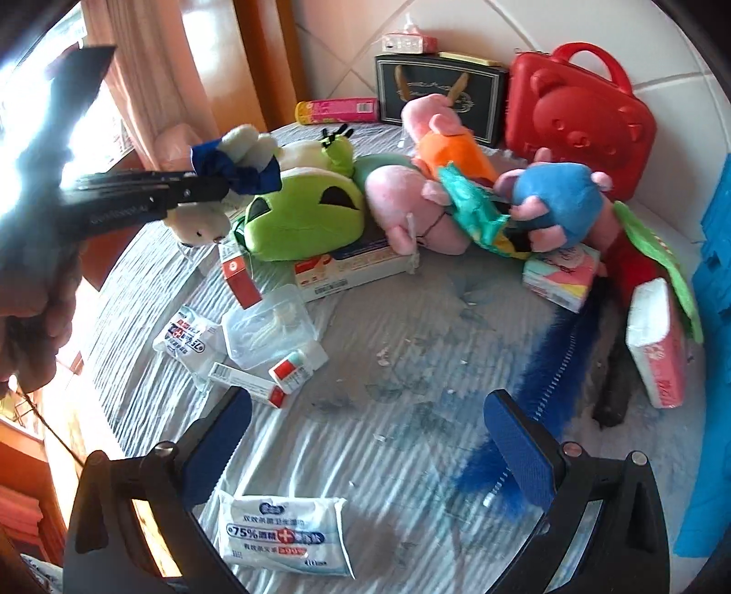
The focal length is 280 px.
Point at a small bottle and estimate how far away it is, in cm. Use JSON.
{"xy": [293, 370], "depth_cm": 23.2}
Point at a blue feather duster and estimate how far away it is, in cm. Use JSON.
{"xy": [544, 379], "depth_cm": 20.4}
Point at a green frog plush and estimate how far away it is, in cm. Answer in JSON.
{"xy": [306, 215], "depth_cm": 26.7}
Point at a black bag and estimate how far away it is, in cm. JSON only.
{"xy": [441, 87], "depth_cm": 42.5}
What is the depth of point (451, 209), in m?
0.253
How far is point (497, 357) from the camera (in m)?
0.248
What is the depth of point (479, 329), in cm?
26.6
